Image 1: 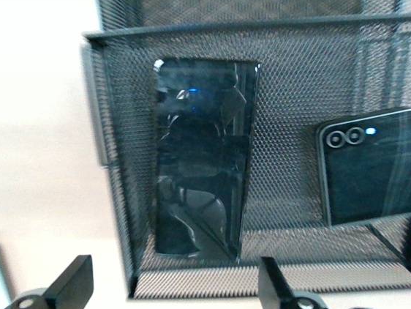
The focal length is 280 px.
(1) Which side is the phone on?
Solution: right
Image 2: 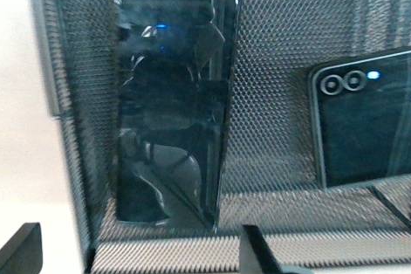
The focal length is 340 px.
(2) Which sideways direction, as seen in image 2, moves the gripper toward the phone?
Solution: right
